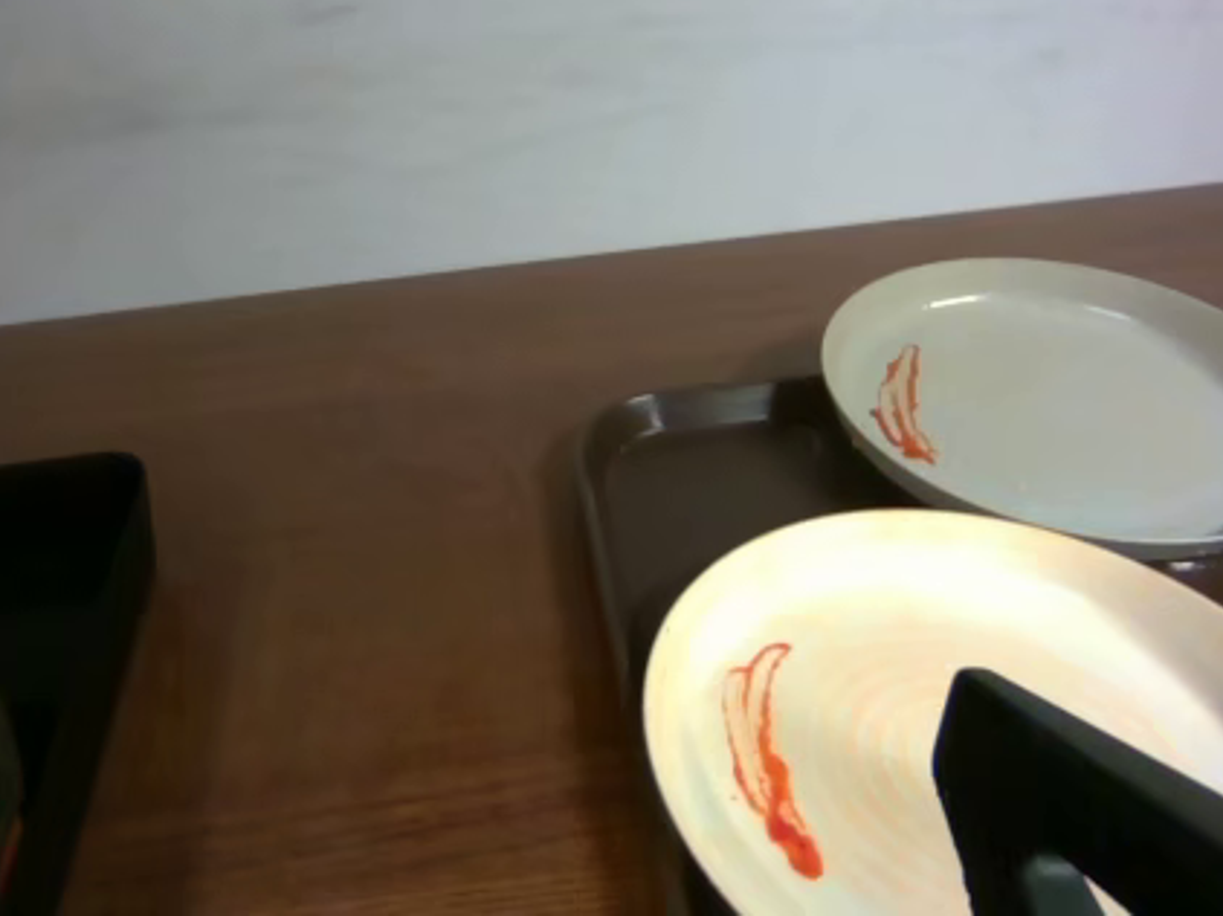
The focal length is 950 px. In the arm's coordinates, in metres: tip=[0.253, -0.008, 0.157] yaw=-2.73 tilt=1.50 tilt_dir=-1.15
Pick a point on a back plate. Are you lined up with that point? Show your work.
Back plate: pixel (1082, 404)
Where the gripper would land if lowered straight down: below the image
Gap right in the image ≈ 0.249 m
Gap up in the image ≈ 0.290 m
Image right, in the arm's axes = (cos(yaw), sin(yaw)) = (cos(-2.73), sin(-2.73)) = (-0.916, -0.400)
Image up, in the arm's axes = (-sin(yaw), cos(yaw)) = (0.400, -0.916)
Move = gap right · image right + gap up · image up = 0.249 · (-0.916, -0.400) + 0.290 · (0.400, -0.916) = (-0.112, -0.365) m
New position = tip + move = (0.253, -0.008) + (-0.112, -0.365) = (0.141, -0.373) m
Distance to move = √((-0.112)² + (-0.365)²) = 0.382 m
Lined up (within 0.02 m)? 0.382 ≥ 0.02, so no
